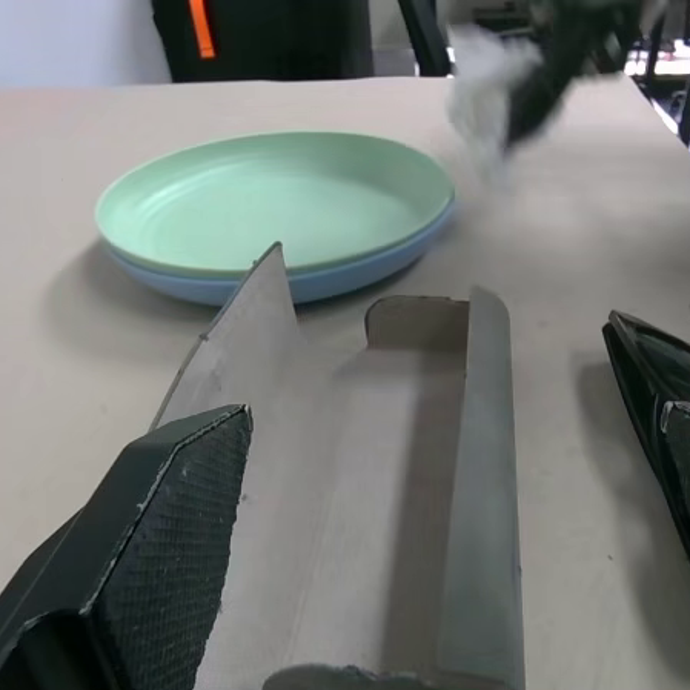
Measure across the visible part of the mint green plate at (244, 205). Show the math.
Physical size ~ 17.5 cm
Endpoints: (97, 218), (453, 188)
Apparent size = sqrt((453 - 97)**2 + (218 - 188)**2) = 357 px
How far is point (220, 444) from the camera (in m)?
0.089
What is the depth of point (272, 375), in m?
0.207
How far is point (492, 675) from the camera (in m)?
0.109
